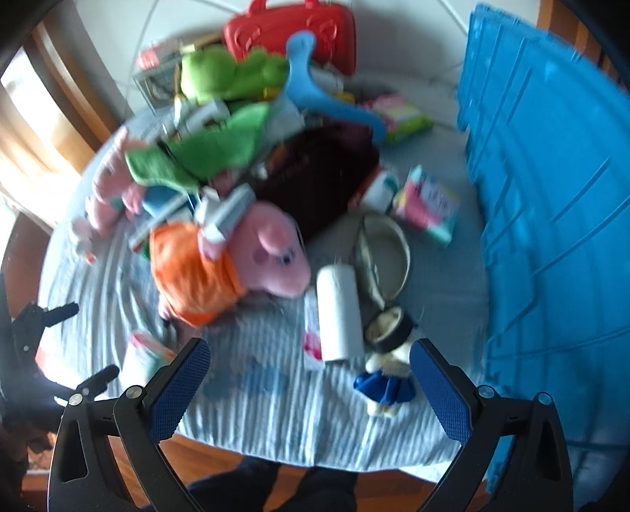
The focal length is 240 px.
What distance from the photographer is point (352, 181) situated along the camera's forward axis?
314 mm

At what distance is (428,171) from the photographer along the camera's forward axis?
0.356 meters

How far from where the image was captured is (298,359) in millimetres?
272

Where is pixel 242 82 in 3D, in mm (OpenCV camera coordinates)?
(-124, -319, 323)

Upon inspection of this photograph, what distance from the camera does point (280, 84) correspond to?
33.7 centimetres

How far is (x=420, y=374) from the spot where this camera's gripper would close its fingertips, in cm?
6.1

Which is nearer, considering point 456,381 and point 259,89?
point 456,381

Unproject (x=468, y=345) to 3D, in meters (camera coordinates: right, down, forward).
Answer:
(0.192, 0.100, 0.240)

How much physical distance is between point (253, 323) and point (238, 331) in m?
0.024

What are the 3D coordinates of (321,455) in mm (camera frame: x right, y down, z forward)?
(11, 227, 219)

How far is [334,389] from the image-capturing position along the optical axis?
25.1 cm

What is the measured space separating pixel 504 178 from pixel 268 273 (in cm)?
30.0

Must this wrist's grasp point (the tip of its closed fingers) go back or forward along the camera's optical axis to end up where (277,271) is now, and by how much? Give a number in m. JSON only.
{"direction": "forward", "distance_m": 0.138}

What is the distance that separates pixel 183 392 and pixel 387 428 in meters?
0.242

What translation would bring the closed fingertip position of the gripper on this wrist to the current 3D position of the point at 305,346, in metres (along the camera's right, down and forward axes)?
(-0.010, 0.063, 0.147)

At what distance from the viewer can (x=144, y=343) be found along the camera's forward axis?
0.250 m

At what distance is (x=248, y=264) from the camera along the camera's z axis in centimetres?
25.9

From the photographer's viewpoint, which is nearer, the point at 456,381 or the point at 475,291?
the point at 456,381

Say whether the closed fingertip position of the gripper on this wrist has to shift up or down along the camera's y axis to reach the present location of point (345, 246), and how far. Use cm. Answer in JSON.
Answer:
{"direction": "up", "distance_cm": 5.9}

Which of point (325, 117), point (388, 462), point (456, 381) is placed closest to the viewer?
point (456, 381)

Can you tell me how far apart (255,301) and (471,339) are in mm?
284

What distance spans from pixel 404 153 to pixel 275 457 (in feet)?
1.674

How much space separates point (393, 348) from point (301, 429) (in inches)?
5.71

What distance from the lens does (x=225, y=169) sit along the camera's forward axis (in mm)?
282

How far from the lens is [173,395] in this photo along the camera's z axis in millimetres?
68

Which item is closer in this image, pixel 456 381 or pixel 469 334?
pixel 456 381

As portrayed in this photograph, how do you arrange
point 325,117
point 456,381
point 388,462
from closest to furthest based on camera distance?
point 456,381
point 388,462
point 325,117
